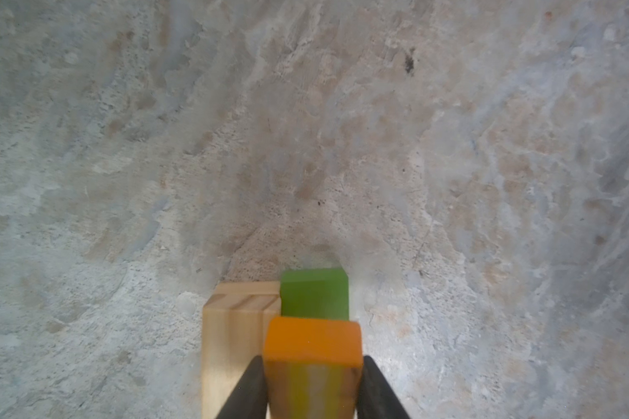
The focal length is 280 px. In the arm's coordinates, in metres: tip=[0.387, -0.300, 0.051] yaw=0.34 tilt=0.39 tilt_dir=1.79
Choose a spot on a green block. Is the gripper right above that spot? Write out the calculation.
Green block: pixel (314, 290)
Spot straight below the gripper: (308, 371)
Error right in the image ≈ 0.005 m
Error up in the image ≈ 0.016 m
Image right, in the arm's axes = (cos(yaw), sin(yaw)) = (cos(0.34), sin(0.34)) = (0.943, 0.333)
Image up, in the arm's axes = (-sin(yaw), cos(yaw)) = (-0.333, 0.943)
Move = error right × image right + error up × image up = 0.005 × (0.943, 0.333) + 0.016 × (-0.333, 0.943) = (-0.001, 0.017) m
Target = tip + move = (0.387, -0.300) + (-0.001, 0.017) = (0.386, -0.283) m
Length of the move = √((-0.001)² + 0.017²) = 0.017 m
Lined up (within 0.02 m)? 0.017 < 0.02, so yes
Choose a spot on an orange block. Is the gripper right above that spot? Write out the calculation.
Orange block: pixel (312, 349)
Spot straight below the gripper: (308, 371)
Error right in the image ≈ 0.001 m
Error up in the image ≈ 0.014 m
Image right, in the arm's axes = (cos(yaw), sin(yaw)) = (cos(0.34), sin(0.34)) = (0.943, 0.333)
Image up, in the arm's axes = (-sin(yaw), cos(yaw)) = (-0.333, 0.943)
Move = error right × image right + error up × image up = 0.001 × (0.943, 0.333) + 0.014 × (-0.333, 0.943) = (-0.004, 0.014) m
Target = tip + move = (0.387, -0.300) + (-0.004, 0.014) = (0.383, -0.286) m
Length of the move = √((-0.004)² + 0.014²) = 0.015 m
Lined up (within 0.02 m)? 0.015 < 0.02, so yes
